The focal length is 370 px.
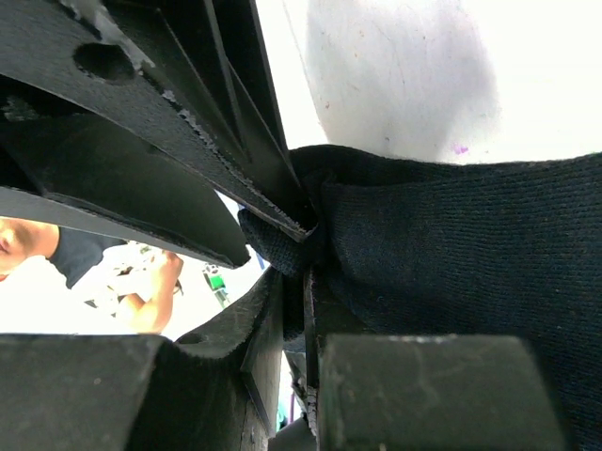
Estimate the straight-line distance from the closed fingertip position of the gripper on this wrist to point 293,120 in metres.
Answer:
0.07

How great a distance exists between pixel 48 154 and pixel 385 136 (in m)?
0.10

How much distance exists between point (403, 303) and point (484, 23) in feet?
0.26

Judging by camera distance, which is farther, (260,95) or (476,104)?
(260,95)

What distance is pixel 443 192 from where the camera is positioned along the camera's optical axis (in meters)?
0.09

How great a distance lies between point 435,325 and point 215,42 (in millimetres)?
98

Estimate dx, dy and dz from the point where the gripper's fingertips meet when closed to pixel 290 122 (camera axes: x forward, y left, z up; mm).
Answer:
(34, 4, 69)

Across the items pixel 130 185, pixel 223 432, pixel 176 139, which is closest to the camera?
pixel 223 432

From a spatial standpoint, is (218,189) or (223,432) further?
(218,189)

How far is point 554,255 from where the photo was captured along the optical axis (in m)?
0.08

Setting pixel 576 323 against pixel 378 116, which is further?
pixel 378 116

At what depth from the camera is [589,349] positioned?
7.8cm

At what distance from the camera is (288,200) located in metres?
0.11

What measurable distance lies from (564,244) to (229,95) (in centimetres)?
8.5

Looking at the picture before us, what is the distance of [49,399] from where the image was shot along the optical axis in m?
0.03

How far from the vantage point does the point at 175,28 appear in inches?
3.47

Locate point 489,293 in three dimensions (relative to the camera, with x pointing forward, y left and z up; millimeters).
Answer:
(90, -45, -17)

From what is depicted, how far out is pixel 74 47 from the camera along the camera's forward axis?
0.06m

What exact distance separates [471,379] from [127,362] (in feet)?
0.10

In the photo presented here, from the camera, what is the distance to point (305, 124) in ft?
0.56

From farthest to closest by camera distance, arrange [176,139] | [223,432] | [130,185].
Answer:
[130,185] > [176,139] > [223,432]

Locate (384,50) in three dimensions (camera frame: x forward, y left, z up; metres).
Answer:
(0.105, -0.022, 0.050)

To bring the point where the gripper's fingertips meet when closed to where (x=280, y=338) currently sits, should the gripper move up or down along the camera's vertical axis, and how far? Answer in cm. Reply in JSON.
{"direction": "down", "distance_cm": 2.5}

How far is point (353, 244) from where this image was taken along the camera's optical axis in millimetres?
123

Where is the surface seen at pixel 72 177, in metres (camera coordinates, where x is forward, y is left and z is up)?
(0.099, 0.064, 0.013)

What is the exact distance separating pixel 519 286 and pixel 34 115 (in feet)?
0.43

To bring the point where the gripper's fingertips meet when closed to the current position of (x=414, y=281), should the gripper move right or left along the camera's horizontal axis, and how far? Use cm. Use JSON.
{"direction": "right", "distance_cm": 3.6}
